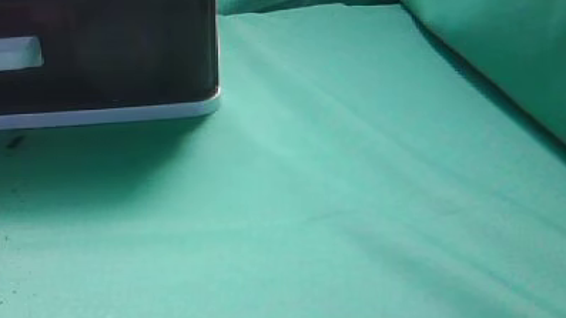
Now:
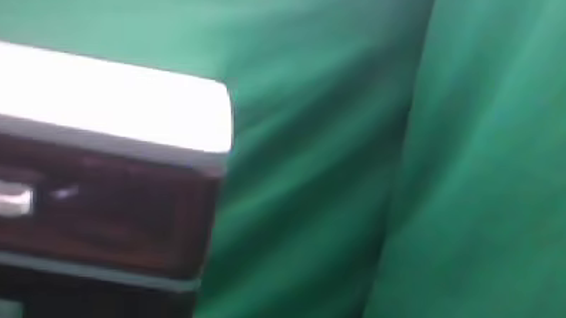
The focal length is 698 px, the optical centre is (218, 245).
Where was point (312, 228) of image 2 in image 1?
out of view
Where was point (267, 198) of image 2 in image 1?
out of view
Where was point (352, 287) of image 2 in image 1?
out of view
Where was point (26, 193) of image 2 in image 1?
out of view
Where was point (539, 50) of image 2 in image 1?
out of view
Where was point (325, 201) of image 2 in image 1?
out of view
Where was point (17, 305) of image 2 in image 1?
out of view
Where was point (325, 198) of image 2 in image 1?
out of view
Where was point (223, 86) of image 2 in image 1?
out of view
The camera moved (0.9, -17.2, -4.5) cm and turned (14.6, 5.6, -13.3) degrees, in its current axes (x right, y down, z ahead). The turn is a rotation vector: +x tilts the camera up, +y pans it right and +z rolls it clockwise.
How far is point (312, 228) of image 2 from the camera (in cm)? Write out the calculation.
Same point in image 1: out of view, so can't triangulate
Estimated depth ≈ 75.6 cm
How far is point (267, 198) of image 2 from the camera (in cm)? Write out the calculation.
Same point in image 1: out of view, so can't triangulate
Estimated depth ≈ 72.6 cm
